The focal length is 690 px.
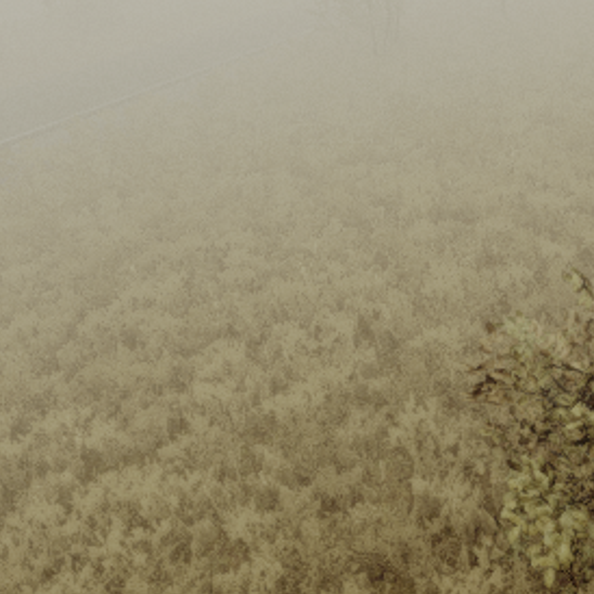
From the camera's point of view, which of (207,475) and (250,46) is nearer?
(207,475)

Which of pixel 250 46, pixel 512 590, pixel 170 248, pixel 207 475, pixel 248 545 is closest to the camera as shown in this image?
pixel 512 590

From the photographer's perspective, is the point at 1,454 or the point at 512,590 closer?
the point at 512,590

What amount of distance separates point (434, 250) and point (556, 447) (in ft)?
16.5

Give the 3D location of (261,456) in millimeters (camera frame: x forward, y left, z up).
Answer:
(7251, 260, -1433)

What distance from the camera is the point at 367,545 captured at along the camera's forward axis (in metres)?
5.45

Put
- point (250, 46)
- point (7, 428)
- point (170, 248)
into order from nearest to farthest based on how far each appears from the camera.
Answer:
point (7, 428) < point (170, 248) < point (250, 46)

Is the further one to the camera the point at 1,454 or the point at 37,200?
the point at 37,200

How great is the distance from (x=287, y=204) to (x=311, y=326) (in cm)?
351

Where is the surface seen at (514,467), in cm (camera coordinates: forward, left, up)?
(442, -137, -104)

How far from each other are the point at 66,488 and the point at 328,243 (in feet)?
15.6

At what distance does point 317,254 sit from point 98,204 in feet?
18.2

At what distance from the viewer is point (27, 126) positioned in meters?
20.7

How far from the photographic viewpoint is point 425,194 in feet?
33.6

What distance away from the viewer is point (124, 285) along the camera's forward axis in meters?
10.7

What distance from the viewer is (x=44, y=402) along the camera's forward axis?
29.7 feet

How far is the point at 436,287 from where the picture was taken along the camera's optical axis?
8.32 meters

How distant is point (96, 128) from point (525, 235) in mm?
13195

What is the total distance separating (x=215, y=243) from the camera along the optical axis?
1074 cm

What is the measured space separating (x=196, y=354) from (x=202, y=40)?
2445 cm

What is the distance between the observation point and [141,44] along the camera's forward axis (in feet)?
111

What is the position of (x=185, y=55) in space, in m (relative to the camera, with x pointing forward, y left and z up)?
(27.15, 4.30, 9.44)
